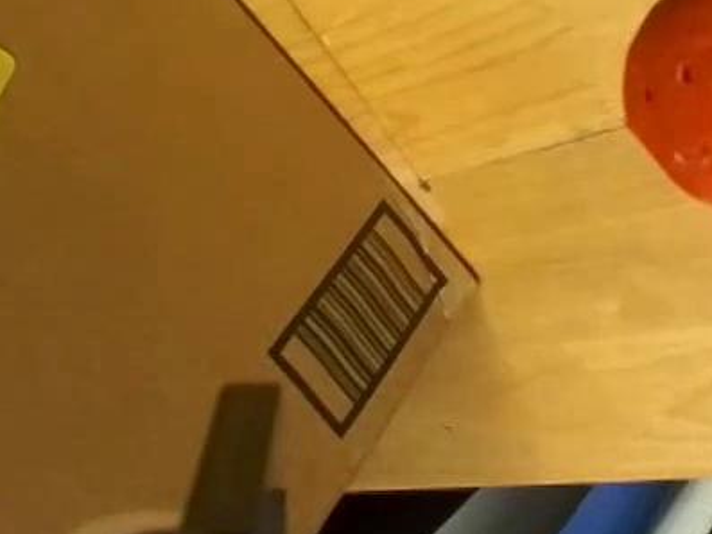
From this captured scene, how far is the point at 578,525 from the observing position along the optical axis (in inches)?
48.88

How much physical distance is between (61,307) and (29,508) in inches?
2.19

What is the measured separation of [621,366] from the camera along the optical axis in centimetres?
46.4

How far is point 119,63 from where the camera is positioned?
398mm

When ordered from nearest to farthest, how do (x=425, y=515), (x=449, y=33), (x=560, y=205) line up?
(x=449, y=33) → (x=560, y=205) → (x=425, y=515)

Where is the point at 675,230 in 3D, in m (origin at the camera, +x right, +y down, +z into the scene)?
(0.099, -0.011, 0.407)

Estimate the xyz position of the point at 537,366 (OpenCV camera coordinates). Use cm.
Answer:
(6.8, 3.7, 49.0)

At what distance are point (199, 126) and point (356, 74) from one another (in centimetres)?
5.6

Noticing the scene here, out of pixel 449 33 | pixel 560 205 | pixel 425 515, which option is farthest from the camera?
pixel 425 515

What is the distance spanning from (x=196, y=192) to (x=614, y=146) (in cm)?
12.8

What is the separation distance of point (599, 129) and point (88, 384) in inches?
6.59

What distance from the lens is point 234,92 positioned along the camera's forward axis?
42.3 centimetres

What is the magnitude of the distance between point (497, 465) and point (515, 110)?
0.19 m

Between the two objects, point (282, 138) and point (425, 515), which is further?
point (425, 515)

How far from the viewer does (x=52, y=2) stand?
38.8 centimetres

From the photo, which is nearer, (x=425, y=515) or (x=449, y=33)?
(x=449, y=33)

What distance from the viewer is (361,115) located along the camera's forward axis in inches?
17.47

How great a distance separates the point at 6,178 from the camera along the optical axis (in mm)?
366

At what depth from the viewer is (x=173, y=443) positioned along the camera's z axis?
381mm

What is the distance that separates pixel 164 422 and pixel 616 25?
6.73 inches

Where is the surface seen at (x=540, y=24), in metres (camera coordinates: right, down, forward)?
(0.054, -0.070, 0.379)

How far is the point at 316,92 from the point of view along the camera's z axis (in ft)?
1.47
